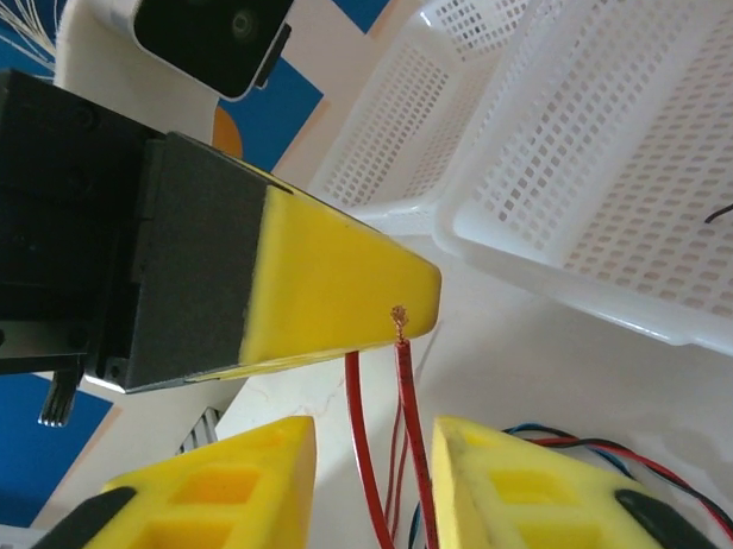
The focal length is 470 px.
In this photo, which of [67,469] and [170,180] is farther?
[67,469]

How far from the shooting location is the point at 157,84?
0.456 ft

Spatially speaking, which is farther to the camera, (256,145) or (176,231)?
(256,145)

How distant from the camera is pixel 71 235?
109mm

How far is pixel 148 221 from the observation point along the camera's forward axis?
4.39 inches

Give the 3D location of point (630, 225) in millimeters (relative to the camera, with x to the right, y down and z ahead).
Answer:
(194, -36, 341)

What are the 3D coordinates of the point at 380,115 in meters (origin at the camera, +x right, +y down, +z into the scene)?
(0.018, -0.211, 0.619)

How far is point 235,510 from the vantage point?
6.0 cm

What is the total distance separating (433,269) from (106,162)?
0.08 metres

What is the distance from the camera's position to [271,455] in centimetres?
7.4

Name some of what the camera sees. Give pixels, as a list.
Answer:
- red wire (409, 392)

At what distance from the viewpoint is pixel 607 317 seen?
212mm

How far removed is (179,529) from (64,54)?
0.13 meters

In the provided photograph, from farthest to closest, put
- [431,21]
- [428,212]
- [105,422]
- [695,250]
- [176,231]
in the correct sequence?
[105,422]
[431,21]
[428,212]
[695,250]
[176,231]

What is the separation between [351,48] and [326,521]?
61.0 centimetres

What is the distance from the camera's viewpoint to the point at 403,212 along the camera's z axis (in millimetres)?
395

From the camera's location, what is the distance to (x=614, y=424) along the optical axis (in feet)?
0.94

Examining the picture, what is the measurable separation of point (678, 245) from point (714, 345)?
0.522 ft
